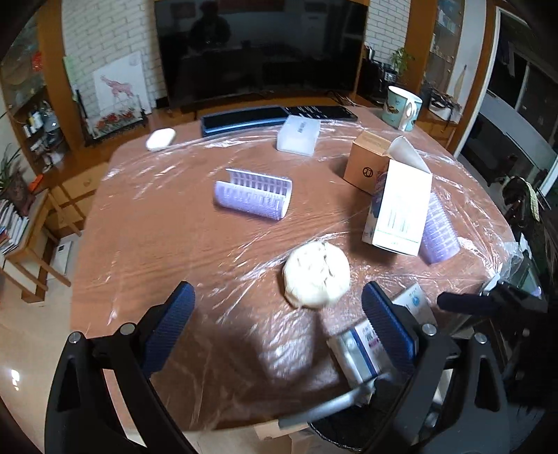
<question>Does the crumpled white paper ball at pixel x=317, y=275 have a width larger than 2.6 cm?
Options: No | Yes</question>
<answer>Yes</answer>
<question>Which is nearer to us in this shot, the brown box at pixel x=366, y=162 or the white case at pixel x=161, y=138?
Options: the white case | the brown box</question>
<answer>the brown box</answer>
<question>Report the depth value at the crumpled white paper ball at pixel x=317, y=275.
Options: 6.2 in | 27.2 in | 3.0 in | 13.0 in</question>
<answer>6.2 in</answer>
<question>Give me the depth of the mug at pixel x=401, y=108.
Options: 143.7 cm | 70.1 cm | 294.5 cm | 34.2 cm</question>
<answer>34.2 cm</answer>
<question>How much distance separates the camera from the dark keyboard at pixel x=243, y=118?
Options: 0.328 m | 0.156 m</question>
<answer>0.328 m</answer>
